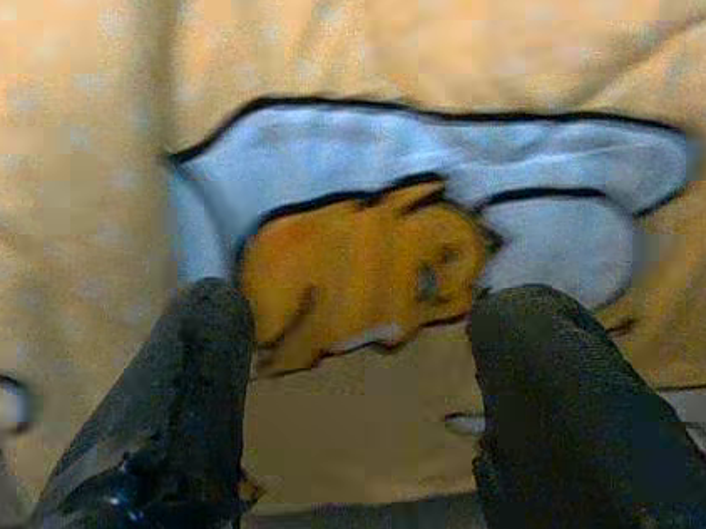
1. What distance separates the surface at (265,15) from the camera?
I'd say 32 centimeters.
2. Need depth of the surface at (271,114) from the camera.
About 32 centimeters.
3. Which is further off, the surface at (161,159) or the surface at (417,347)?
The surface at (417,347) is further.
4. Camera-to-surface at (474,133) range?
32 centimeters.
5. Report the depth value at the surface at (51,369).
32 centimeters from the camera.
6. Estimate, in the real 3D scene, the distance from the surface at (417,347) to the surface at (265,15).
My estimate is 20 centimeters.
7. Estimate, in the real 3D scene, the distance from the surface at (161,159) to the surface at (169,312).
I'd say 24 centimeters.
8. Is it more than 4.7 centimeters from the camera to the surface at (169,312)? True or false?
True
